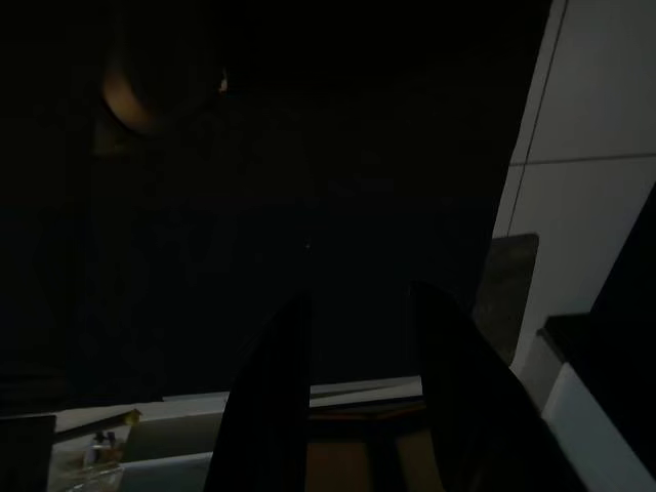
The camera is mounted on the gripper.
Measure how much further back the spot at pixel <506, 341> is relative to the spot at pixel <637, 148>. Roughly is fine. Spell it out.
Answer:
Twenty-four centimetres.
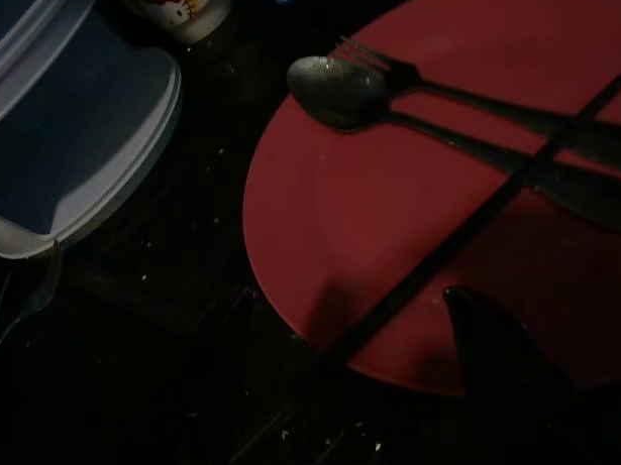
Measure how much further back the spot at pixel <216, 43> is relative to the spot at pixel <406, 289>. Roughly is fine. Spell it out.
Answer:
Twenty centimetres.
